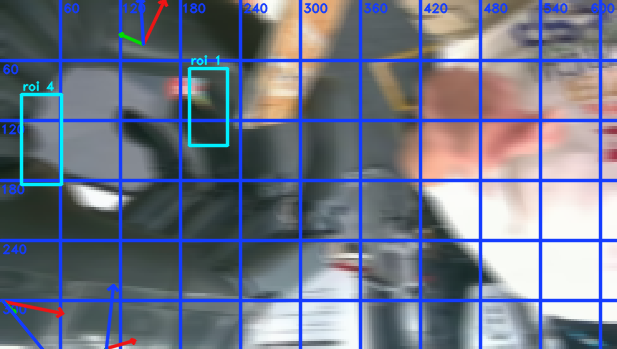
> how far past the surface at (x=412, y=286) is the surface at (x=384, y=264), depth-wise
1.5 m.
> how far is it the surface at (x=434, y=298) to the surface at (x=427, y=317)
0.1 m.
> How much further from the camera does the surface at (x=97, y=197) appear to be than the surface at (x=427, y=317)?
1.5 m.
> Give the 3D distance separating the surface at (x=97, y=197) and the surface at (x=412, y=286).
2.6 m.
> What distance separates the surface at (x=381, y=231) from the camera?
3.3 m.
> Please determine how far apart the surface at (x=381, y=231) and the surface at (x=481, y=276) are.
1.6 m.
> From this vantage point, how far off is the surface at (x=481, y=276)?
1.7 m.
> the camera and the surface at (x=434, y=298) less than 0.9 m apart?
No.
